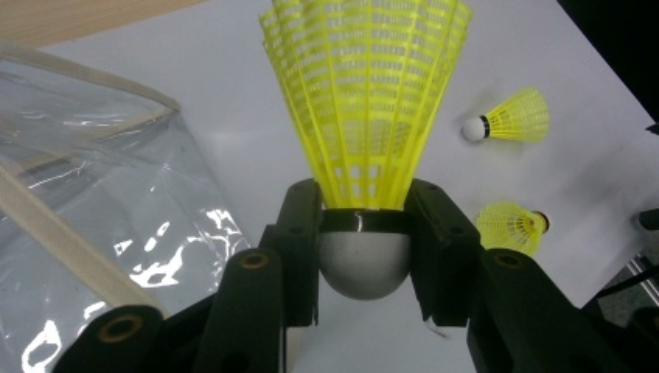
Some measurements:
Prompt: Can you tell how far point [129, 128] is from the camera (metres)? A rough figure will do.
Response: Around 0.31 metres.

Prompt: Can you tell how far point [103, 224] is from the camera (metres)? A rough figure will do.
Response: Around 0.29 metres.

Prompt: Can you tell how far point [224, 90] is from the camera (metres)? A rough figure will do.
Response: Around 0.34 metres.

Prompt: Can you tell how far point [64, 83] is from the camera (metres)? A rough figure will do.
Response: Around 0.30 metres.

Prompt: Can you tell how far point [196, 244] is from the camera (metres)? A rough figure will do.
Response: Around 0.30 metres.

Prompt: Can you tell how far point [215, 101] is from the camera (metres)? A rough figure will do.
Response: Around 0.34 metres.

